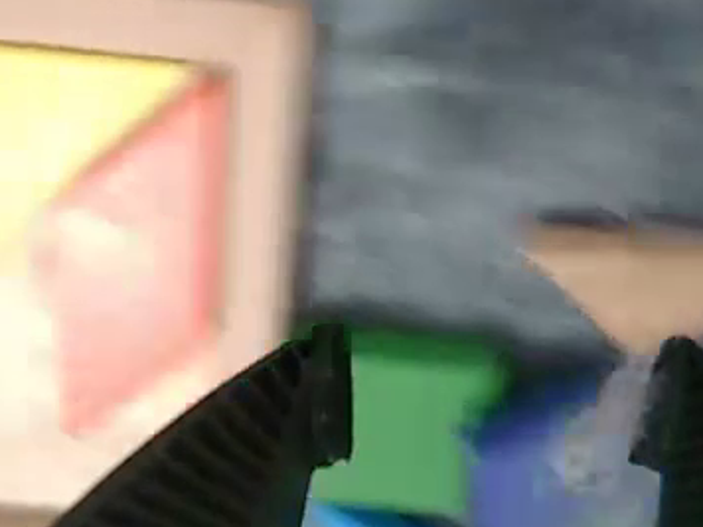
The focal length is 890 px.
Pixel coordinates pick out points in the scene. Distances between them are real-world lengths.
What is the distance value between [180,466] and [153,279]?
5.8cm

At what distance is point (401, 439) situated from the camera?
16.5 cm

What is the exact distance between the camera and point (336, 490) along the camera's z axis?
0.172 m

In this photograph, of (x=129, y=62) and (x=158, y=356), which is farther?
(x=158, y=356)

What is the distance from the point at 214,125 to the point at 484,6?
4.5 cm

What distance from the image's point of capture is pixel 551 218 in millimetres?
149

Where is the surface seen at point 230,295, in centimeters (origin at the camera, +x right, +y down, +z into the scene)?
(-2.0, 0.5, 15.3)

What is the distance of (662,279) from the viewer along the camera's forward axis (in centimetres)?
14.5

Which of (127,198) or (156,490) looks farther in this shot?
(127,198)

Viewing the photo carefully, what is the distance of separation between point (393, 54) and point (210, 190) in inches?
1.43

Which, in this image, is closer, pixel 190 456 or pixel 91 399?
pixel 190 456

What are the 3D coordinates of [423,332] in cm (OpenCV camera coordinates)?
(1.3, 1.3, 16.3)

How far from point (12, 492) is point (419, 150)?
109 mm

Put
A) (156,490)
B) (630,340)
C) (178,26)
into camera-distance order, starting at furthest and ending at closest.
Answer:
1. (630,340)
2. (178,26)
3. (156,490)

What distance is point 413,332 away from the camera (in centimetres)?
16.3

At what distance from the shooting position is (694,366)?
114 millimetres

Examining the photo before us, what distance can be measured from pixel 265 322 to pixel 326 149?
0.032 m

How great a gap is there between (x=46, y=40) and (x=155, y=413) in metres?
0.072

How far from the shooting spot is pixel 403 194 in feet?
0.488

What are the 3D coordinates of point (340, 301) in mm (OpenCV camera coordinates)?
(-2, 7, 161)

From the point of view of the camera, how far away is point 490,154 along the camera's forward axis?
0.472 feet

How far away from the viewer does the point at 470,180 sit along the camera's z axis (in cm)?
14.6

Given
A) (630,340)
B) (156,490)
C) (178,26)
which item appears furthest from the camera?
(630,340)
